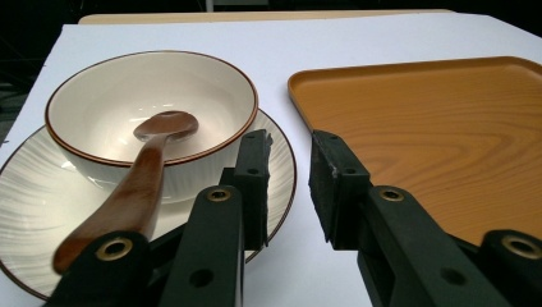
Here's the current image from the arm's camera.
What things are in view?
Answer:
A bowl on a plate, a brown spoon, a brown wood-grain tray and black gripper fingers on a white surface.
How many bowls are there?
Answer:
One bowl
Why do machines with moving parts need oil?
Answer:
Oil reduces friction and wear between the parts that rub together.
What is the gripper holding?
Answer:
Nothing
How far away from the viewer does the plate at [24, 186] sit in meters?
Answer:
0.17 m
please estimate depth for the surface at [529, 177]
Report lengths in meters.
Answer:
0.24 m
